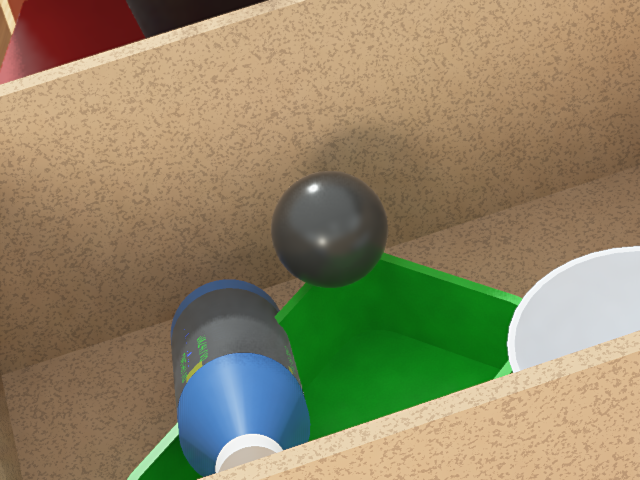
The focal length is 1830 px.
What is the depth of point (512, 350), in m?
0.81
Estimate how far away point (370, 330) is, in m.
0.94
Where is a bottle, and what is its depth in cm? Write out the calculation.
Position in the image: (234, 378)
Edge pixels: (175, 388), (293, 356)
Apparent size = √((293 − 175)² + (388 − 356)²) = 122 px
Actual size ≈ 5.7 cm
Distance = focal length × actual size ÷ apparent size = 1830 × 5.7 ÷ 122 = 85.5 cm
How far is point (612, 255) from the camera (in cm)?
84.3
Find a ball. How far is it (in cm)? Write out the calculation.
Position in the image: (329, 229)
Edge pixels: (271, 229), (387, 229)
Apparent size = 387 − 271 = 116 px
Actual size ≈ 5.5 cm
Distance = focal length × actual size ÷ apparent size = 1830 × 5.5 ÷ 116 = 86.8 cm
